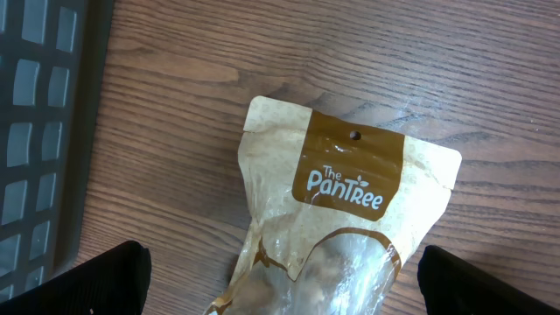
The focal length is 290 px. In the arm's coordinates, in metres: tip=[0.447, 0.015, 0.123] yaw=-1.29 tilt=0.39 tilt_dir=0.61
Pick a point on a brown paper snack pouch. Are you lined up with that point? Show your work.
Brown paper snack pouch: at (348, 182)
Where the gripper would land: (298, 198)
Offset right in the image ≈ 0.032 m
Offset up in the image ≈ 0.010 m
Image right, in the arm's axes = (cos(yaw), sin(yaw)) = (cos(-1.29), sin(-1.29)) = (0.277, -0.961)
Image up, in the arm's axes = (-sin(yaw), cos(yaw)) = (0.961, 0.277)
Move = offset right × image right + offset up × image up = 0.032 × (0.277, -0.961) + 0.010 × (0.961, 0.277) = (0.018, -0.028) m
New position = tip + move = (0.447, 0.015) + (0.018, -0.028) = (0.465, -0.013) m
Distance to move = √(0.018² + (-0.028)²) = 0.033 m
Lined up (within 0.02 m)? 0.033 ≥ 0.02, so no
